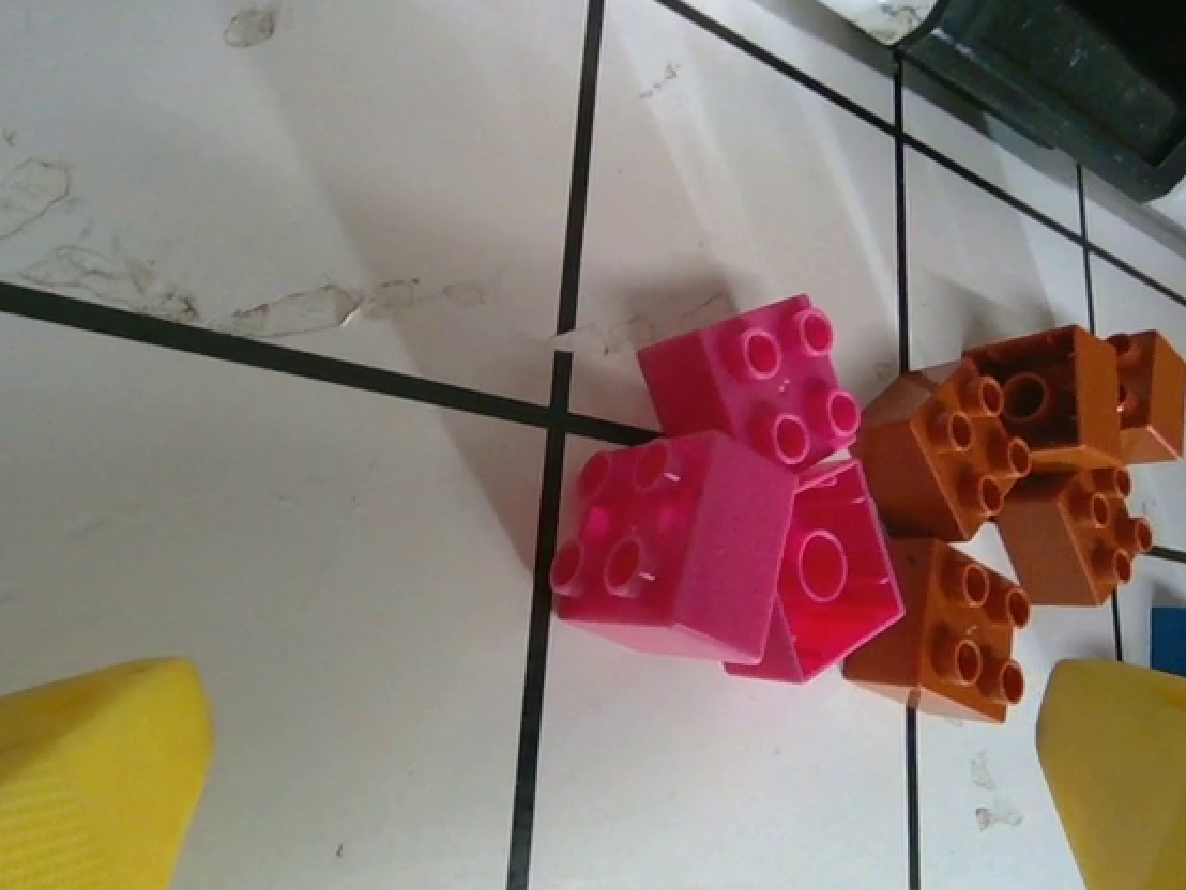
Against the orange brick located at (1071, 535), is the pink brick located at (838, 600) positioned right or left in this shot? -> left
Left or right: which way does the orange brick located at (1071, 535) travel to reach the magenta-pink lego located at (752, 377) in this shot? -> left
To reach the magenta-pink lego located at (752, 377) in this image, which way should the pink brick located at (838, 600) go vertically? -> up
